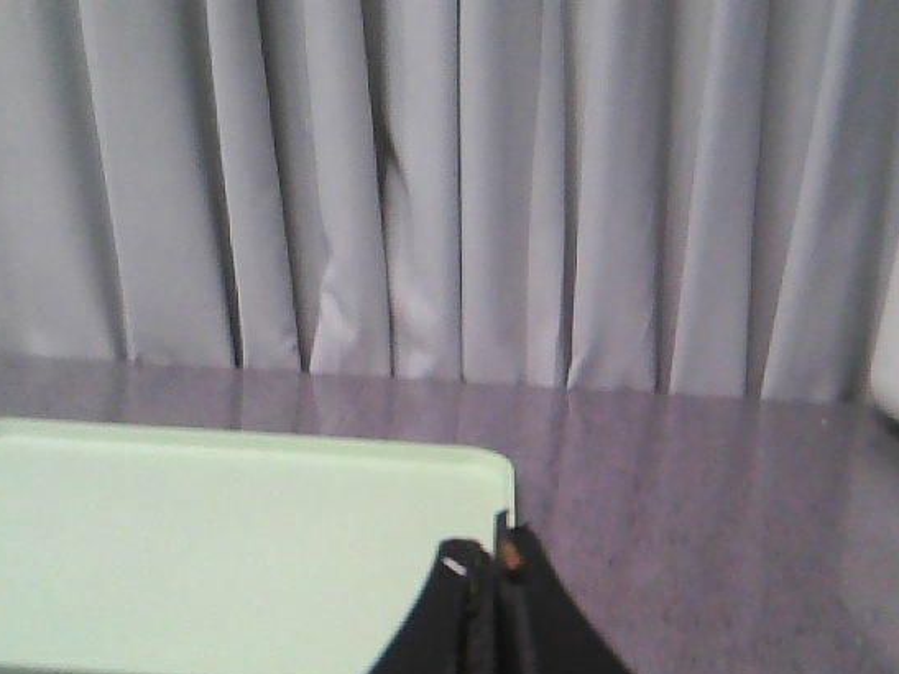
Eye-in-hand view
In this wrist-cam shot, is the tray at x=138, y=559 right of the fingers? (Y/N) N
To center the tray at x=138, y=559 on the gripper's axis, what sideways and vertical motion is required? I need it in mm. left 170, down 155
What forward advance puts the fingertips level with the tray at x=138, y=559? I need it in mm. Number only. 245
